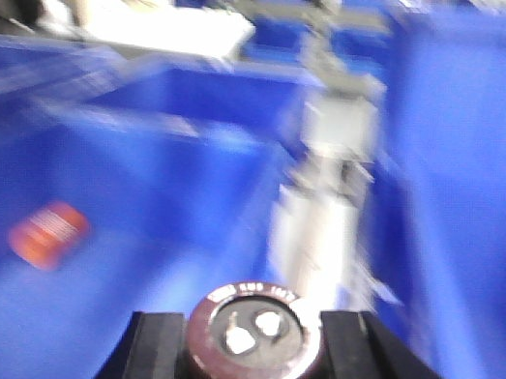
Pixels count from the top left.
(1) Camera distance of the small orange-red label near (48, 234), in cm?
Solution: From where the picture was taken, the small orange-red label near (48, 234) is about 59.5 cm away.
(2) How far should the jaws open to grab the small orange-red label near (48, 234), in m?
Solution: A gripper closing on the small orange-red label near (48, 234) needs an opening of about 0.061 m.
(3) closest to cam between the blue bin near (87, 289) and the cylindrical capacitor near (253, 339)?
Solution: Between the cylindrical capacitor near (253, 339) and the blue bin near (87, 289), the nearer to the camera turns out to be the cylindrical capacitor.
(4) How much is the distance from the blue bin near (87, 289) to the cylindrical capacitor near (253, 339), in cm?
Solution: The blue bin near (87, 289) and the cylindrical capacitor near (253, 339) sit about 49.6 cm from each other.
